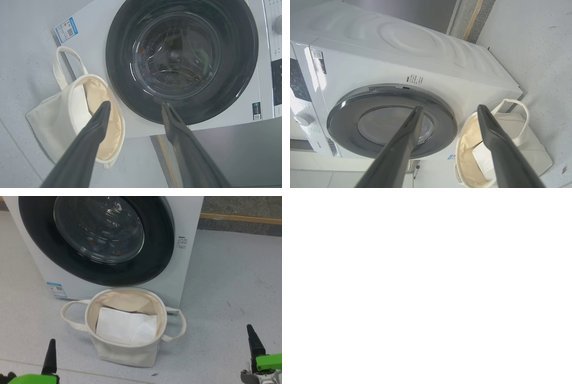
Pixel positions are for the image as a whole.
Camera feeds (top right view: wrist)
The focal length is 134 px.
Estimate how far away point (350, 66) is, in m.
0.36
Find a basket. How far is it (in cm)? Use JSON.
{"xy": [533, 147], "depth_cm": 42.0}
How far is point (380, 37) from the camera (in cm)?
44.3
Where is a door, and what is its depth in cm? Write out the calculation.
Pixel: (340, 128)
Opposite edges: (327, 122), (456, 122)
Span in pixels = 456 - 327 = 129 px
True span ≈ 44.6 cm
Distance = focal length * true span / span in pixels = 134 * 44.6 / 129 = 46.3 cm
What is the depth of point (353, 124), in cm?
49.9
